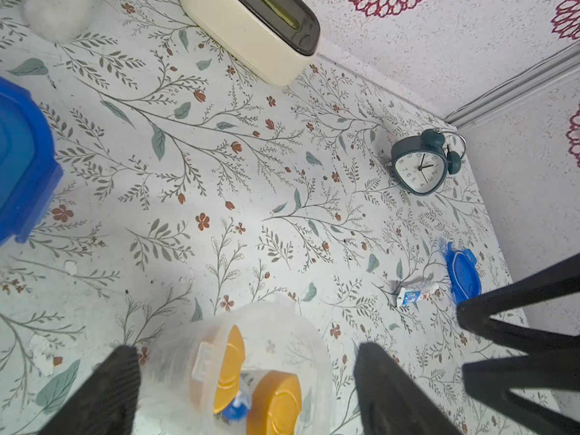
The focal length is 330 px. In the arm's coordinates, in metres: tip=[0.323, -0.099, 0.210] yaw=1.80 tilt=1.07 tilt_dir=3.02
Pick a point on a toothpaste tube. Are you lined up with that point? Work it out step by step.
Toothpaste tube: at (414, 296)
Where the gripper would land, going straight down: (110, 365)
Error right in the picture: about 0.379 m
Error up in the picture: about 0.078 m
Picture right, in the arm's axes = (cos(yaw), sin(yaw)) = (cos(1.80), sin(1.80)) = (-0.227, 0.974)
Picture up, in the arm's axes = (-sin(yaw), cos(yaw)) = (-0.974, -0.227)
Move = error right * picture right + error up * picture up = 0.379 * (-0.227, 0.974) + 0.078 * (-0.974, -0.227) = (-0.162, 0.351) m
Target = tip + move = (0.323, -0.099) + (-0.162, 0.351) = (0.161, 0.252) m
Length of the move = sqrt((-0.162)^2 + 0.351^2) = 0.387 m
Lined up (within 0.02 m)? 0.387 >= 0.02, so no
